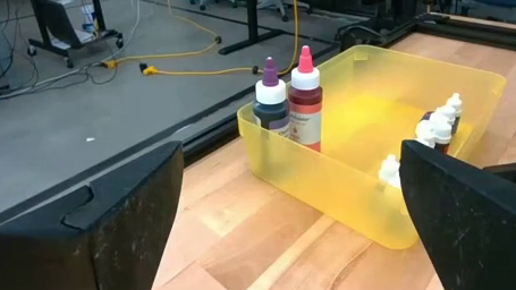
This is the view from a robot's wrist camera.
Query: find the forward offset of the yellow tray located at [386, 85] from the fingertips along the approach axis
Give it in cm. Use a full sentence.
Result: The fingertips would come level with the yellow tray located at [386, 85] after a forward move of 38.1 cm.
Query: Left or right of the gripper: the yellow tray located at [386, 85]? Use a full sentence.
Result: The yellow tray located at [386, 85] is positioned to the gripper's right.
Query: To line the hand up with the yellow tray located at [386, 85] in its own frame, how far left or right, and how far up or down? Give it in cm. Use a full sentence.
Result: To line the gripper up with the yellow tray located at [386, 85] in its own frame, it should move 16.2 cm to the right and 10.3 cm down.
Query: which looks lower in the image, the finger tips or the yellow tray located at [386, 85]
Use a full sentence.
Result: The finger tips are lower in the image.
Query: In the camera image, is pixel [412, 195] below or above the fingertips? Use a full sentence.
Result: In the camera image, pixel [412, 195] is below the fingertips.
